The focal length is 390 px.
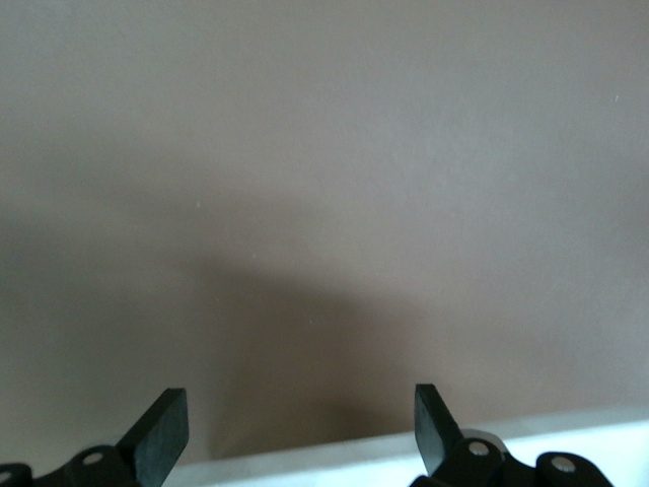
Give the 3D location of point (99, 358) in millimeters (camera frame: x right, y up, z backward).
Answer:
(-211, -103, -361)

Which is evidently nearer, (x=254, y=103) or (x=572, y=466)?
(x=572, y=466)

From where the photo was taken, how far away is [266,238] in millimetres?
341

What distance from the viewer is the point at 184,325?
356mm

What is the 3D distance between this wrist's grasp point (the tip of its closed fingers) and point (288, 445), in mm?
261

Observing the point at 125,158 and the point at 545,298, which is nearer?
the point at 125,158

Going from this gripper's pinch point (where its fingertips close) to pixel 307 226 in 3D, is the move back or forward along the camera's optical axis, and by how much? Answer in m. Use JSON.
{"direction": "forward", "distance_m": 0.176}

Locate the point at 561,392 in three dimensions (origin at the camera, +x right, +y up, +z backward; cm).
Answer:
(22.9, -14.1, -38.2)

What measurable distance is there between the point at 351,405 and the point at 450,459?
0.293m

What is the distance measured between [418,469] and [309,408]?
113 mm

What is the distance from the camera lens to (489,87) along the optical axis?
320 mm

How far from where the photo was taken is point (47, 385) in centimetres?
36.5

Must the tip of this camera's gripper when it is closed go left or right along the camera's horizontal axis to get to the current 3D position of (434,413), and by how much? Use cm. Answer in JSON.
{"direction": "right", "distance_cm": 4.5}

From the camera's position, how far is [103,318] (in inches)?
13.88

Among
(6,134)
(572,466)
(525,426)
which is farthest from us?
(525,426)

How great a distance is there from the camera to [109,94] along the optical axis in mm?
312

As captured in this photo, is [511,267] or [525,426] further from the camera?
[525,426]

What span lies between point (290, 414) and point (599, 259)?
12.67 inches

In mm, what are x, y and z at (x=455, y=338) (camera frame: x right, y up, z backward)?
(120, -84, -366)

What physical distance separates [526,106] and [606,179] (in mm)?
97

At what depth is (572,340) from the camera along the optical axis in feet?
1.215

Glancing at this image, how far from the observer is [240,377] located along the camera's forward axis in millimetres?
369

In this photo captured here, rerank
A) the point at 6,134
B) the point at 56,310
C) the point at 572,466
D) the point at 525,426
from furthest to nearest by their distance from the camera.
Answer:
the point at 525,426, the point at 56,310, the point at 6,134, the point at 572,466

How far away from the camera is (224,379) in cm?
36.9

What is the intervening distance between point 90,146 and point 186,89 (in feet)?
0.303

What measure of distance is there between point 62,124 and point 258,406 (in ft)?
0.981

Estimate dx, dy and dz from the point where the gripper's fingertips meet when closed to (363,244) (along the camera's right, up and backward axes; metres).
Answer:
(0.042, 0.066, -0.181)
